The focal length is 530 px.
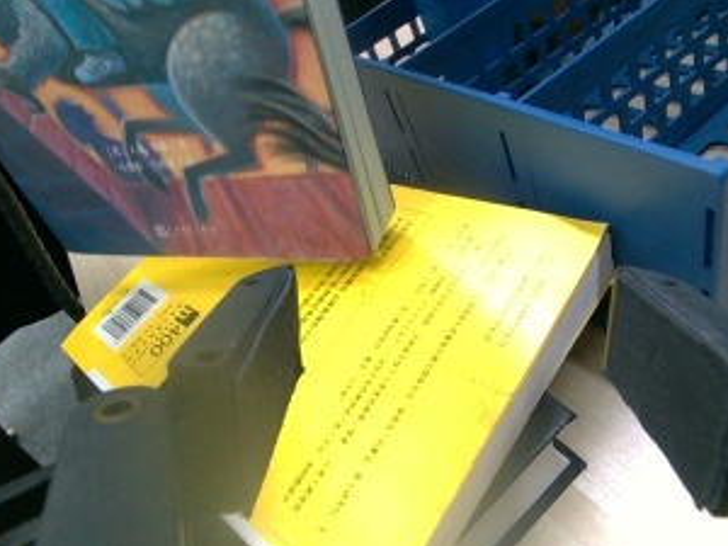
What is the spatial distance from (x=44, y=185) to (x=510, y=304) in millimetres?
205

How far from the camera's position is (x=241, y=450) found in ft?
0.239

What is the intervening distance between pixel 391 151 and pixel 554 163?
0.450ft

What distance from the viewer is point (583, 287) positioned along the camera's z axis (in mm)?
173

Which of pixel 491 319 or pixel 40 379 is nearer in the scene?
pixel 491 319

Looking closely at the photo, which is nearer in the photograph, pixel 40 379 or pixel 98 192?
pixel 98 192

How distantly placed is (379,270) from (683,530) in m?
0.136

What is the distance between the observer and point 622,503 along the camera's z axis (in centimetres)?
17.1

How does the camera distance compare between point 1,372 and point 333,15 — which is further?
point 1,372

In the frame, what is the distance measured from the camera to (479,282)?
18.7 centimetres

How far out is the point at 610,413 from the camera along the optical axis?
0.629ft

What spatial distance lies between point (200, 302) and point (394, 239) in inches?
3.75

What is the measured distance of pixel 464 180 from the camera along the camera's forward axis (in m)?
0.248

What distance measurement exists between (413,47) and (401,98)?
0.116 meters

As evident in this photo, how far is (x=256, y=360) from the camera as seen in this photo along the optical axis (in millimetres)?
78

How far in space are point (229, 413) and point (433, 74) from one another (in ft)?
0.770

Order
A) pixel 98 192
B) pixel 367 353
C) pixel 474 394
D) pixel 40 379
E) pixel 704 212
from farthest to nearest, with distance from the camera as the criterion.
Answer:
1. pixel 40 379
2. pixel 98 192
3. pixel 367 353
4. pixel 474 394
5. pixel 704 212

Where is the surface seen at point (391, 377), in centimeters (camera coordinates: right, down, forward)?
(1.0, 3.5, 17.8)

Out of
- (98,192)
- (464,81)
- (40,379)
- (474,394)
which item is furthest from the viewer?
(40,379)

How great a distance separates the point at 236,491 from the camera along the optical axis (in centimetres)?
7.4

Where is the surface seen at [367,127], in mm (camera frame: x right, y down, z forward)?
(2, -51, 184)

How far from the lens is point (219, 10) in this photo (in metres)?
0.163

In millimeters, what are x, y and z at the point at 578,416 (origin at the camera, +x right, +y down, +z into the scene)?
(83, 55, 196)
